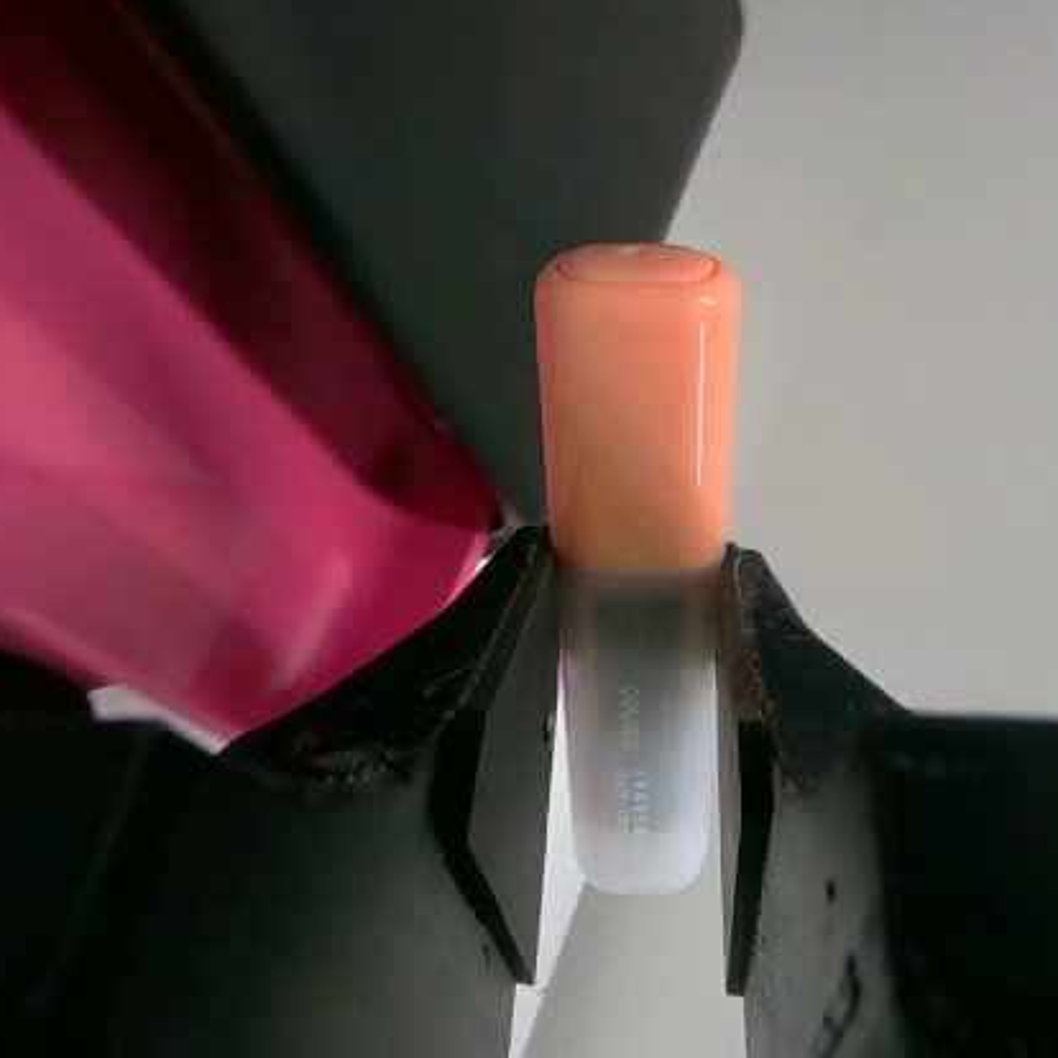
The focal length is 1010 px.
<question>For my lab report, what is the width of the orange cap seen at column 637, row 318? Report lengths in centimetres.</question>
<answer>2.3 centimetres</answer>
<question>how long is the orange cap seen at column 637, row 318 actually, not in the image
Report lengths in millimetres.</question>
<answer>41 millimetres</answer>
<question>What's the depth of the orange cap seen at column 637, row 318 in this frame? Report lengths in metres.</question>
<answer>0.112 metres</answer>
